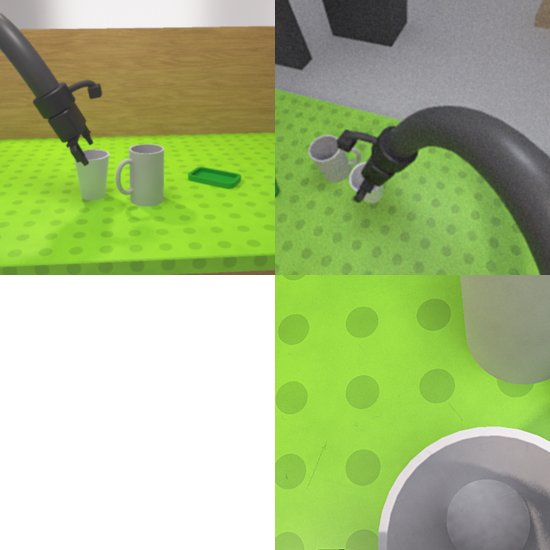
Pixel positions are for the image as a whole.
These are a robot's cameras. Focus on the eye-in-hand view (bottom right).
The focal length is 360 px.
is the camera less than 40 cm away from the cup at column 496, row 527
Write 1 for yes and 0 for no. 1
What is the depth value of the surface at column 342, row 448? No need to be exact. 23 cm
The surface at column 401, row 485 is it farther from camera than the surface at column 544, row 329? Write 1 for yes and 0 for no. 0
How far is it from the surface at column 494, row 430 over to the cup at column 496, row 527? No need to be exact. 10 cm
Give me the direct distance from the surface at column 342, row 448 to the surface at column 429, row 494. No need to be exact. 9 cm
